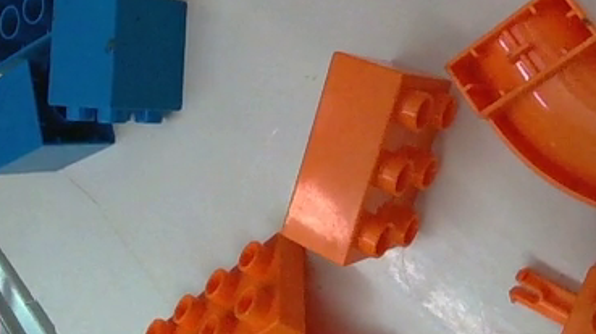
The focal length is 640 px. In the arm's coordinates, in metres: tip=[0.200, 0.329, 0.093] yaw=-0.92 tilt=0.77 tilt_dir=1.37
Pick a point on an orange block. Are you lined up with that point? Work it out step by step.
Orange block: at (369, 162)
Where the gripper would land if lowered straight down: (476, 240)
Gap right in the image ≈ -0.015 m
Gap up in the image ≈ 0.020 m
Image right, in the arm's axes = (cos(yaw), sin(yaw)) = (cos(-0.92), sin(-0.92)) = (0.606, -0.796)
Image up, in the arm's axes = (-sin(yaw), cos(yaw)) = (0.796, 0.606)
Move = gap right × image right + gap up × image up = -0.015 × (0.606, -0.796) + 0.020 × (0.796, 0.606) = (0.007, 0.024) m
Goal = tip + move = (0.200, 0.329) + (0.007, 0.024) = (0.207, 0.353) m
Length of the move = √(0.007² + 0.024²) = 0.025 m
Lined up (within 0.02 m)? 0.025 ≥ 0.02, so no
